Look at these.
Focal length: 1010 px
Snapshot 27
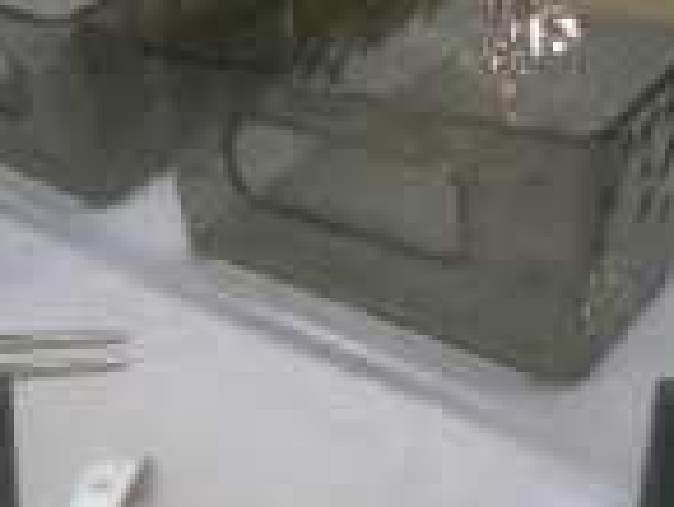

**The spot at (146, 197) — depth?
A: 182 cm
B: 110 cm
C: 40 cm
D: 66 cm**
C

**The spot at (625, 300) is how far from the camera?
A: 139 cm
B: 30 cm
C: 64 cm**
B

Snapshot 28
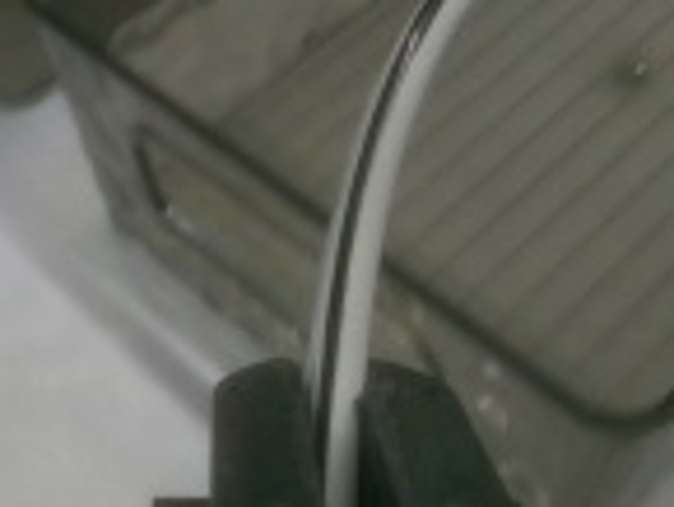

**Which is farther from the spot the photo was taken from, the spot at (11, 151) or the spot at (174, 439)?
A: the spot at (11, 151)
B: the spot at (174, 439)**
A

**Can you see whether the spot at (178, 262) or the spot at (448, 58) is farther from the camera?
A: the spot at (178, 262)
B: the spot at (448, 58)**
B

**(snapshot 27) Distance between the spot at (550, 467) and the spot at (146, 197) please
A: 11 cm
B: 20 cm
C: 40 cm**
B

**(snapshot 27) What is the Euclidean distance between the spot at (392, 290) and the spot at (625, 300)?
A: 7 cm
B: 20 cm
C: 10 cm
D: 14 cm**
A

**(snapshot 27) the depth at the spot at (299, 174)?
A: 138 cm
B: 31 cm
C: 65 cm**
B

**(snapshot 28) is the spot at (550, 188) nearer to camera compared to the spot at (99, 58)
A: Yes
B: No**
B

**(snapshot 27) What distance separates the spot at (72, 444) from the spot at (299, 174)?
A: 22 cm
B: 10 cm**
B

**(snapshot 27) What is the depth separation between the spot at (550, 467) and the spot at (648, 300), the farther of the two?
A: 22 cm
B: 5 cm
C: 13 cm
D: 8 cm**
B

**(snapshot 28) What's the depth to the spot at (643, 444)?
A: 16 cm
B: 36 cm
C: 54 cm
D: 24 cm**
A

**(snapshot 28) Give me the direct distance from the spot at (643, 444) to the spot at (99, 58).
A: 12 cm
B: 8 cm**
A

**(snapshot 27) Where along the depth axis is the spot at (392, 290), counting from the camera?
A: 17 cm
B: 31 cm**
B

